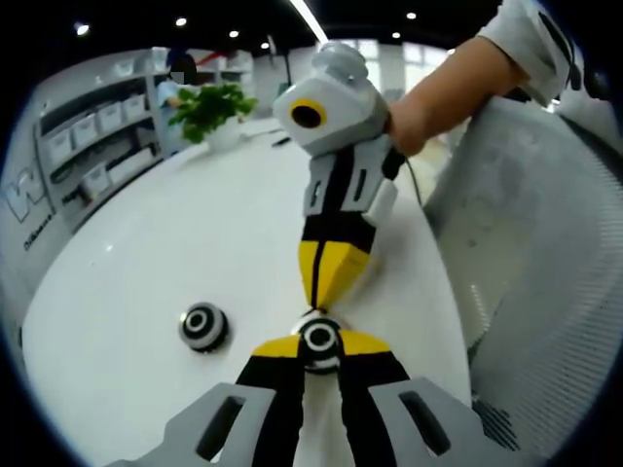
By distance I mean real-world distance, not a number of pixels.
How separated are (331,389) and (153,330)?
0.563 feet

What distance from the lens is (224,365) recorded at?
121mm

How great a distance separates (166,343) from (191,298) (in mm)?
55

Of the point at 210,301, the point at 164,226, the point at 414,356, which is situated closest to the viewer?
the point at 414,356

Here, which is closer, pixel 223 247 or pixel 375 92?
pixel 375 92

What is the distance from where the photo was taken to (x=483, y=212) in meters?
0.174

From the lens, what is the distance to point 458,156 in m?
0.204

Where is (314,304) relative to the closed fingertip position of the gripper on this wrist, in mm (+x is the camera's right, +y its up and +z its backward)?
(-5, 14, -24)

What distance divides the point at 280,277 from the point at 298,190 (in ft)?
0.585

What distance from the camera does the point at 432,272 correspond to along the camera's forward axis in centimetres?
17.0

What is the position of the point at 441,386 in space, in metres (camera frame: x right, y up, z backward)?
(0.082, -0.098, -0.093)

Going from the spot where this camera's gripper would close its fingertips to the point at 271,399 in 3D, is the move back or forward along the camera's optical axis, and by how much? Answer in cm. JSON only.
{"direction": "back", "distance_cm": 6.1}

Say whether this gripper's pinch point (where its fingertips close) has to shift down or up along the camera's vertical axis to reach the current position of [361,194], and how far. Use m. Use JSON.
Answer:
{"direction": "up", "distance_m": 0.088}

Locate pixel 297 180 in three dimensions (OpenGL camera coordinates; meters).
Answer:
(-0.035, 0.104, -0.355)

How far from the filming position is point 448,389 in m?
0.090

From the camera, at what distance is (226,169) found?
474mm

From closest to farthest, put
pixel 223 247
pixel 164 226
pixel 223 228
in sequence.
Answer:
pixel 223 247, pixel 223 228, pixel 164 226

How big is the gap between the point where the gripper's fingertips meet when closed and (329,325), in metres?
0.011

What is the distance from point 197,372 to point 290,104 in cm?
20.9

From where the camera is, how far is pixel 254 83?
131.98 inches

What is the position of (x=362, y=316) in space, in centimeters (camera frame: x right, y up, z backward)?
(3.4, -5.8, -14.7)

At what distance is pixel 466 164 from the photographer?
7.62 inches

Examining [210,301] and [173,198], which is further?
[173,198]

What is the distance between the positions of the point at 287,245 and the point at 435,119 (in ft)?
0.714

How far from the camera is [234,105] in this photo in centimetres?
59.7

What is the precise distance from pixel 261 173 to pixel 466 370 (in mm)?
446

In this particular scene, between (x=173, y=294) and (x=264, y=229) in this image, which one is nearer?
(x=173, y=294)
